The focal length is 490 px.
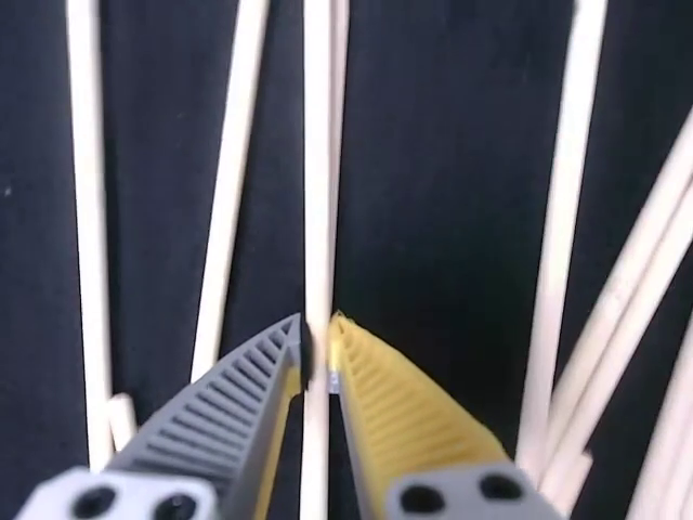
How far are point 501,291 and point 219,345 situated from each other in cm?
8.2

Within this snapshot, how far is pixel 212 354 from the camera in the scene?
0.147 metres

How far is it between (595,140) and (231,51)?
0.090 m

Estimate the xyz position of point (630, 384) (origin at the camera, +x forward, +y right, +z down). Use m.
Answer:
(0.132, 0.079, 0.035)

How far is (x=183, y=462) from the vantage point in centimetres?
8.4

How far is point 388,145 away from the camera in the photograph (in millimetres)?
120

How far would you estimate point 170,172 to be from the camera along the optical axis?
0.436 ft

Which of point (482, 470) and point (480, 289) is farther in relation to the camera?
point (480, 289)

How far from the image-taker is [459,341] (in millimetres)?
135

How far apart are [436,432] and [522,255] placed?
5.6 centimetres

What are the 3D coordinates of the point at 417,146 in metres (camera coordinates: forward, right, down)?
(0.120, 0.020, -0.026)

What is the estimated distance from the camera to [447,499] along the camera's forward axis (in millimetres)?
73

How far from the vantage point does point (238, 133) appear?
0.127 metres

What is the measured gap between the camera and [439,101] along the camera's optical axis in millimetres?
116

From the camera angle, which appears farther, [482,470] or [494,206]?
[494,206]

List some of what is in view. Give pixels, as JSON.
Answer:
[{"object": "gripped chopstick", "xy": [316, 163]}]

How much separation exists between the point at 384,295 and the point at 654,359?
7.2 centimetres
